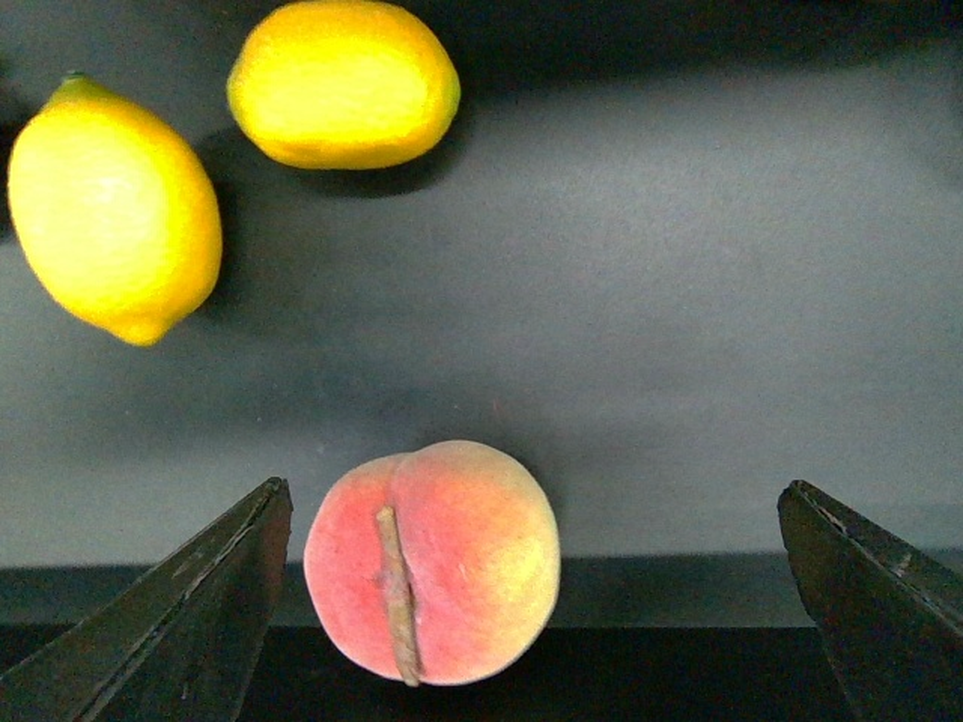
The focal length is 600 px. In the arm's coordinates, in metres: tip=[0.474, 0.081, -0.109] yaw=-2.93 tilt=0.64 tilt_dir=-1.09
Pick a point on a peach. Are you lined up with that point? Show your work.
Peach: at (431, 560)
Where the gripper would land if lowered vertically: (566, 456)
Gap right in the picture ≈ -0.035 m
Gap up in the picture ≈ -0.026 m
Picture right, in the arm's axes = (cos(yaw), sin(yaw)) = (cos(-2.93), sin(-2.93)) = (-0.978, -0.210)
Picture up, in the arm's axes = (-sin(yaw), cos(yaw)) = (0.210, -0.978)
Move = gap right * picture right + gap up * picture up = -0.035 * (-0.978, -0.210) + (-0.026) * (0.210, -0.978) = (0.029, 0.033) m
Goal = tip + move = (0.474, 0.081) + (0.029, 0.033) = (0.503, 0.114) m
Distance to move = sqrt(0.029^2 + 0.033^2) = 0.044 m
Lined up (within 0.02 m)? 0.044 >= 0.02, so no
